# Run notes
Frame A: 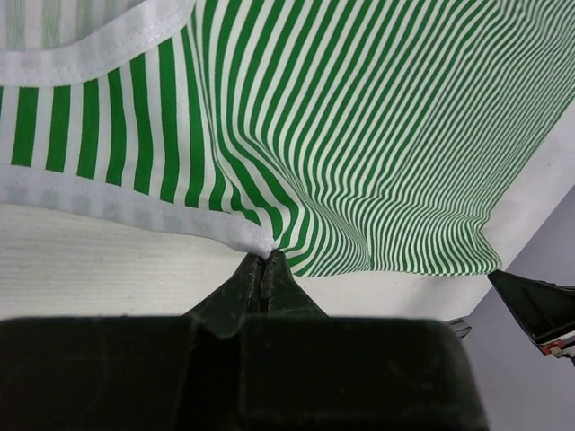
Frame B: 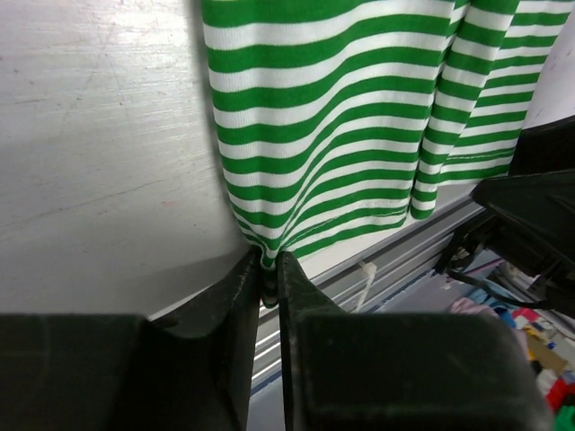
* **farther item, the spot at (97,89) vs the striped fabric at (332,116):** The striped fabric at (332,116).
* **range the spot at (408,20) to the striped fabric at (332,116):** 1.5 inches.
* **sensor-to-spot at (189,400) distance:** 2.3 inches.
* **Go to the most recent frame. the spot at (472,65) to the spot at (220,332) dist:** 5.3 inches.
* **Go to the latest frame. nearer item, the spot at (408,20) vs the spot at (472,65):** The spot at (408,20).
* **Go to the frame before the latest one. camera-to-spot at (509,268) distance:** 27.3 inches.
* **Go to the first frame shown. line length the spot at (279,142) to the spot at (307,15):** 2.6 inches.
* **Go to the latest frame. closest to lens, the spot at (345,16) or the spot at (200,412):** The spot at (200,412).
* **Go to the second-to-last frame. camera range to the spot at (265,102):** 7.1 inches.
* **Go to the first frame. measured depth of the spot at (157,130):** 6.1 inches.
